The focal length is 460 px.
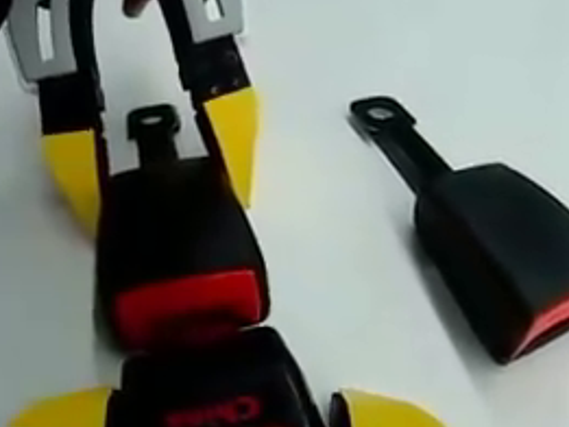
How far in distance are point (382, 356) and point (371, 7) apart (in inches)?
12.78

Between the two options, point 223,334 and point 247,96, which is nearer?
point 223,334

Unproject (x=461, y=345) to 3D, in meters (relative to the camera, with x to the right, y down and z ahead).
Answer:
(0.060, 0.044, 0.143)

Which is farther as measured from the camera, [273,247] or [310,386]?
[273,247]

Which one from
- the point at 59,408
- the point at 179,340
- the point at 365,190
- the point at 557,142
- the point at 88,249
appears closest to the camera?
the point at 59,408

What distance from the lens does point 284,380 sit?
4.36 inches

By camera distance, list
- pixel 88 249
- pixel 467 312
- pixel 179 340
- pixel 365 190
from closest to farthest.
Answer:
pixel 179 340 < pixel 467 312 < pixel 88 249 < pixel 365 190

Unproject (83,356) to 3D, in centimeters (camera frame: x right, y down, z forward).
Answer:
(-6.5, 4.9, 13.8)

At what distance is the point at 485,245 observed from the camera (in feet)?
0.45

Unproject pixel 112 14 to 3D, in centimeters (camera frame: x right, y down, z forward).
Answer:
(-15.9, -19.2, 38.9)

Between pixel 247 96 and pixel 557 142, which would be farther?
pixel 557 142

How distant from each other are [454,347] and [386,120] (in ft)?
0.41

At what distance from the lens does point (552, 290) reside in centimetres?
12.1

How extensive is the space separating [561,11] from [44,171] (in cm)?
51.2

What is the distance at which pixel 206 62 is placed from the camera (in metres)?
0.17

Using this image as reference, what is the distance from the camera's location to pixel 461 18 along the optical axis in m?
0.36

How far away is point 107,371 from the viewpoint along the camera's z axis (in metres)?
0.14

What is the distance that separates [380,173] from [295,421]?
13.2cm

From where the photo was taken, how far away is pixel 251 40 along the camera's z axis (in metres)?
0.32

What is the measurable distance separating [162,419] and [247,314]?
1.66 inches

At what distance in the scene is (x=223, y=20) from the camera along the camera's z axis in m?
0.16

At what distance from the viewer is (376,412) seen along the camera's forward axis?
96 mm

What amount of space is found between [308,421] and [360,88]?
20.9cm
